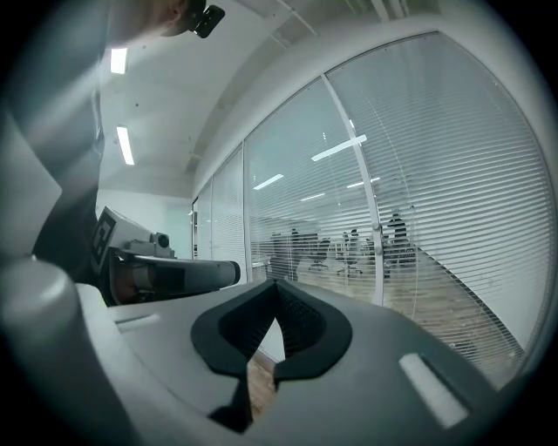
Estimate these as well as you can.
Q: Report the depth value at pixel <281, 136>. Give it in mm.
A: About 860 millimeters.
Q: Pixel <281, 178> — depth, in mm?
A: About 850 millimeters.
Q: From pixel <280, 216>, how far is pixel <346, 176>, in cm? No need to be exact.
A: About 46 centimeters.
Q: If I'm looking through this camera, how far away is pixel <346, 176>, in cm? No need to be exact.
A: About 56 centimeters.
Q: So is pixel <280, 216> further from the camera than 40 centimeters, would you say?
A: Yep.
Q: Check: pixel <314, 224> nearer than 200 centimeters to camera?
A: Yep.
